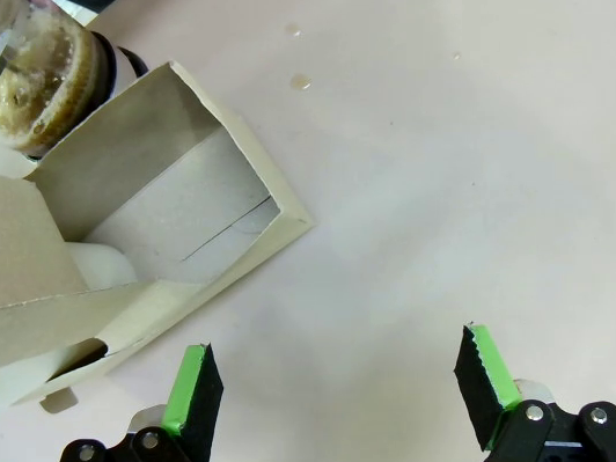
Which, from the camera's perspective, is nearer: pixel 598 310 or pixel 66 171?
pixel 66 171

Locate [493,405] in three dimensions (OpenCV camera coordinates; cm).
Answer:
(5.1, 4.8, 10.0)

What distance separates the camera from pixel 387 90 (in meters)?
0.243

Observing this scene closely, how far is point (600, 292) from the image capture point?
8.33 inches

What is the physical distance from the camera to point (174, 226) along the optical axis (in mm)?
256

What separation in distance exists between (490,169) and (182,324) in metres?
0.209

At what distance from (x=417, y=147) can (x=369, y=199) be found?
1.65 inches

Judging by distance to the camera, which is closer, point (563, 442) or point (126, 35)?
point (563, 442)

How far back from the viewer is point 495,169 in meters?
0.229

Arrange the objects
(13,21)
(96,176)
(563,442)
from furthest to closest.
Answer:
(96,176), (13,21), (563,442)

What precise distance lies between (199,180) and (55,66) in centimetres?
11.3

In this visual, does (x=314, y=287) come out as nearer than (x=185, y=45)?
Yes

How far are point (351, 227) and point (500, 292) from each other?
95 mm

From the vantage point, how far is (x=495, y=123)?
0.758ft

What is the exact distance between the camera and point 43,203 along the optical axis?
0.170 m

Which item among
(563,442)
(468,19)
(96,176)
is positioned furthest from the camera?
(468,19)

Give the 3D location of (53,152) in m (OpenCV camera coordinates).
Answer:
(-0.118, -0.037, 0.168)

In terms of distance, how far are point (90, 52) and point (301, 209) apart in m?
0.156

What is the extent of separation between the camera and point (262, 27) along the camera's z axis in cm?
25.9

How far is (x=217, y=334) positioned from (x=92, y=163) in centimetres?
12.3

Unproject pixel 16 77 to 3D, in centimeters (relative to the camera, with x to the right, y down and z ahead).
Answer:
(-14.9, -8.0, 16.9)

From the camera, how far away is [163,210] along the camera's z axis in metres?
0.258

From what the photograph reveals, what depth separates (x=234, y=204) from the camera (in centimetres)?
25.1
